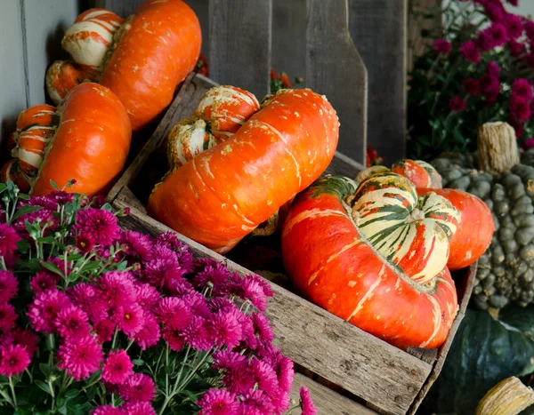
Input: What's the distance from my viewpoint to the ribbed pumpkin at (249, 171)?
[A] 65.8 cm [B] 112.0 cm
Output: [B]
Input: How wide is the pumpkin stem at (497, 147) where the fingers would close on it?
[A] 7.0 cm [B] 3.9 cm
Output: [A]
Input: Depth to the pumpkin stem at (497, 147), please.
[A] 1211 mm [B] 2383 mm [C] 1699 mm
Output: [C]
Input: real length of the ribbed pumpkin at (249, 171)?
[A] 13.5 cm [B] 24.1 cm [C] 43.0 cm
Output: [B]
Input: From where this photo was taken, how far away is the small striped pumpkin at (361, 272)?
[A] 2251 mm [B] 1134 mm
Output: [B]
